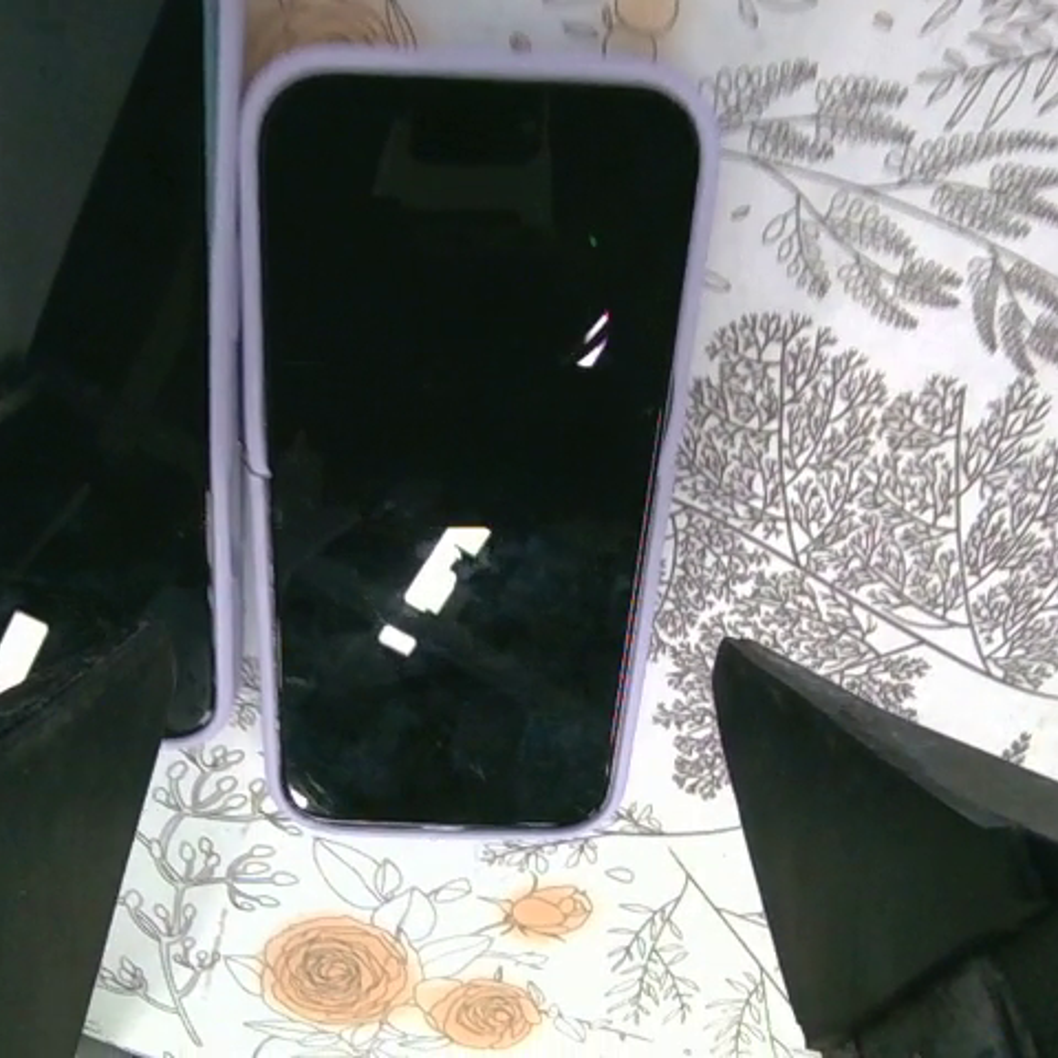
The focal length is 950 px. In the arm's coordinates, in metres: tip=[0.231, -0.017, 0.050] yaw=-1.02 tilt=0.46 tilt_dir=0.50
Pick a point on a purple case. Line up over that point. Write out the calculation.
Purple case: pixel (320, 60)
Where the gripper would land: (429, 572)
Offset right in the picture ≈ -0.015 m
Offset up in the picture ≈ 0.086 m
Picture right, in the arm's axes = (cos(yaw), sin(yaw)) = (cos(-1.02), sin(-1.02)) = (0.523, -0.852)
Picture up, in the arm's axes = (-sin(yaw), cos(yaw)) = (0.852, 0.523)
Move = offset right * picture right + offset up * picture up = -0.015 * (0.523, -0.852) + 0.086 * (0.852, 0.523) = (0.065, 0.058) m
Goal = tip + move = (0.231, -0.017) + (0.065, 0.058) = (0.296, 0.041) m
Distance to move = sqrt(0.065^2 + 0.058^2) = 0.087 m
Lined up before moving (within 0.02 m)? 0.087 >= 0.02, so no
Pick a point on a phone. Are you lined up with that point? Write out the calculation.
Phone: pixel (477, 188)
Where the gripper would land: (429, 572)
Offset right in the picture ≈ 0.008 m
Offset up in the picture ≈ 0.068 m
Picture right, in the arm's axes = (cos(yaw), sin(yaw)) = (cos(-1.02), sin(-1.02)) = (0.523, -0.852)
Picture up, in the arm's axes = (-sin(yaw), cos(yaw)) = (0.852, 0.523)
Move = offset right * picture right + offset up * picture up = 0.008 * (0.523, -0.852) + 0.068 * (0.852, 0.523) = (0.062, 0.029) m
Goal = tip + move = (0.231, -0.017) + (0.062, 0.029) = (0.293, 0.012) m
Distance to move = sqrt(0.062^2 + 0.029^2) = 0.068 m
Lined up (within 0.02 m)? 0.068 >= 0.02, so no
